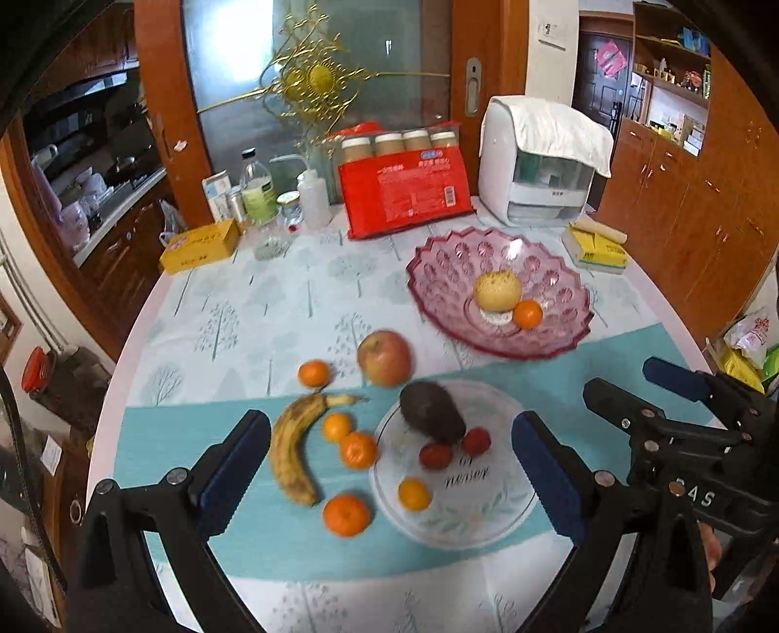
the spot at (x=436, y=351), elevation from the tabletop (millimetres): 0
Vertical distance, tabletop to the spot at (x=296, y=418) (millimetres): 28
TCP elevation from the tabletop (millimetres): 206
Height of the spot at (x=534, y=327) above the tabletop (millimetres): 21
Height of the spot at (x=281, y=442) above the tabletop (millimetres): 31
